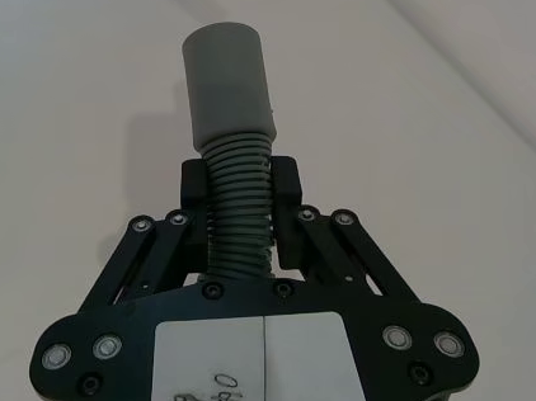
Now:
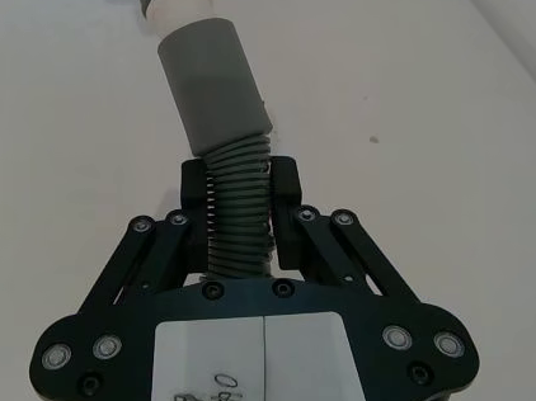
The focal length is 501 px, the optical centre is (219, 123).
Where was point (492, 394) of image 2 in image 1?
hidden
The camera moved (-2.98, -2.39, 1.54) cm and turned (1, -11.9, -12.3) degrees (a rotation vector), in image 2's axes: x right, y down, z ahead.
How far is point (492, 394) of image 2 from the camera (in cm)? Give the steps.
In image 1: hidden, so can't triangulate
Depth by eye ≈ 20.5 cm
